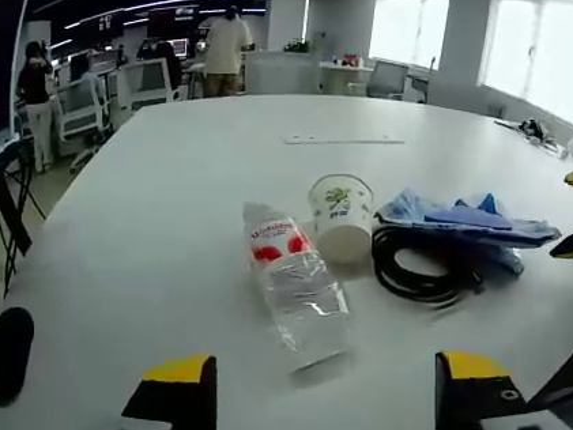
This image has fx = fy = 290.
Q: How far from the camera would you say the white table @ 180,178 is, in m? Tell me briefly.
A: The white table @ 180,178 appears at a camera distance of 0.447 m.
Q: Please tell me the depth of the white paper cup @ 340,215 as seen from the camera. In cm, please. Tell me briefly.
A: In this image, the depth of the white paper cup @ 340,215 is roughly 26.4 cm.
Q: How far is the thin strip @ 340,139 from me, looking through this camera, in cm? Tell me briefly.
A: The z-distance from the camera to the thin strip @ 340,139 is 62.5 cm.
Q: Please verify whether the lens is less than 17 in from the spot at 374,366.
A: Yes
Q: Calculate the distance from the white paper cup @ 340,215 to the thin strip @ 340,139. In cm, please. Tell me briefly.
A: The white paper cup @ 340,215 and the thin strip @ 340,139 are 40.6 cm apart.
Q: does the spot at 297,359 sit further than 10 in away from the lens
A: No
